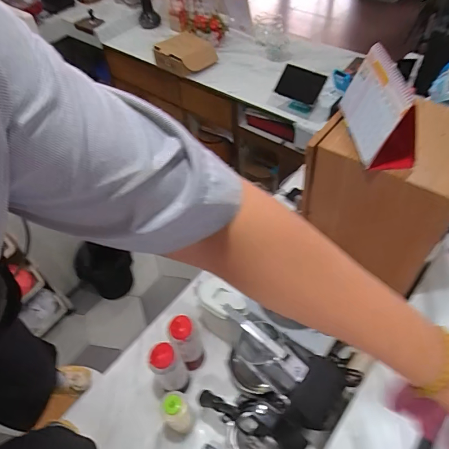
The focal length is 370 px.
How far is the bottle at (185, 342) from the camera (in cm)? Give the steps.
Edges: (173, 317), (200, 365)
Actual span ≈ 14.3 cm
Span in pixels = √((200 - 173)² + (365 - 317)²) = 55 px
Distance = focal length × actual span / span in pixels = 370 × 14.3 / 55 = 96.2 cm
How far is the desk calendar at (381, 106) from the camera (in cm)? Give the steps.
Edges: (377, 42), (376, 169)
Actual span ≈ 26.0 cm
Span in pixels = √((377 - 376)² + (169 - 42)²) = 127 px
Distance = focal length × actual span / span in pixels = 370 × 26.0 / 127 = 75.7 cm
